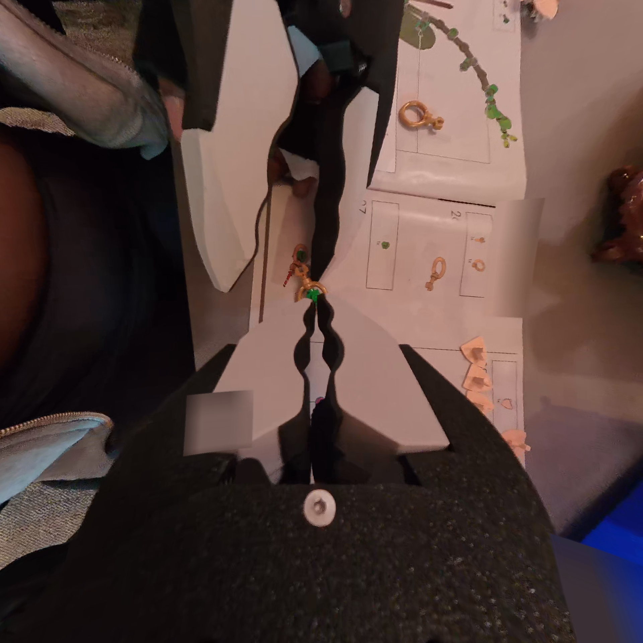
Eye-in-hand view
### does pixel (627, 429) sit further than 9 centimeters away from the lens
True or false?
True

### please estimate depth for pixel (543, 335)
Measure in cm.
About 18.0 centimeters

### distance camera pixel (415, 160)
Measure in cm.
About 17.8 centimeters

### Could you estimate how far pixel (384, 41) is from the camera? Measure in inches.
About 4.4 inches

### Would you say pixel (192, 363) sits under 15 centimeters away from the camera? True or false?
False

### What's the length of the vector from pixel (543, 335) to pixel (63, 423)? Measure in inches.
About 12.4 inches

